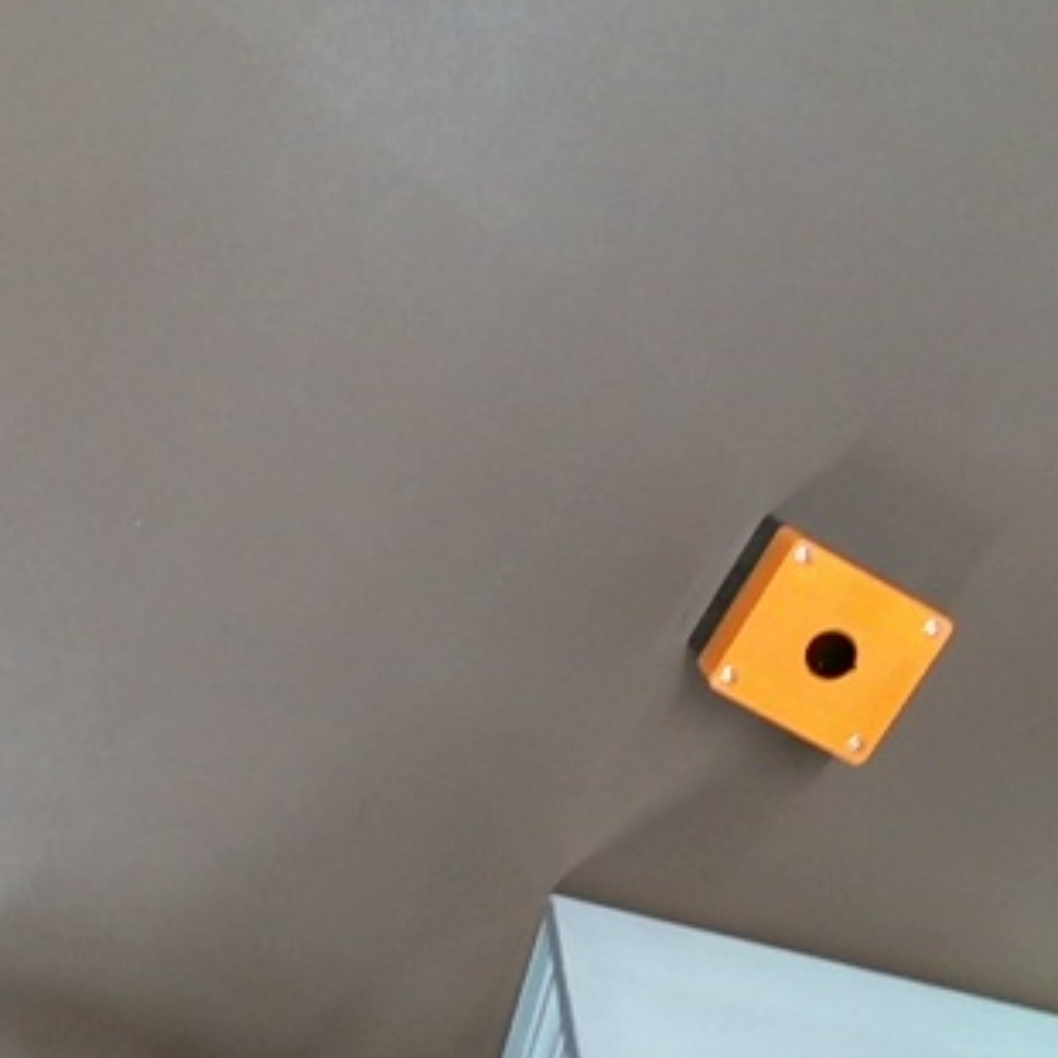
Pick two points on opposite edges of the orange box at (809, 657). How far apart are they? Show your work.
Real span ≈ 7.4 cm
Endpoints: (773, 722), (861, 568)
Span in pixels = √((861 − 773)² + (722 − 568)²) = 177 px
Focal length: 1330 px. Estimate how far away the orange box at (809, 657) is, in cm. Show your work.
Distance from the camera = focal length × real span / span in pixels = 1330 × 7.4 / 177 = 55.6 cm
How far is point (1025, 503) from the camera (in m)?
0.595
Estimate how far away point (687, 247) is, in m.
0.564
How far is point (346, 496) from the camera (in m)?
0.596
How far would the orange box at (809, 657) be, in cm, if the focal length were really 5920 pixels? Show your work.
Distance from the camera = focal length × real span / span in pixels = 5920 × 7.4 / 177 = 247.5 cm
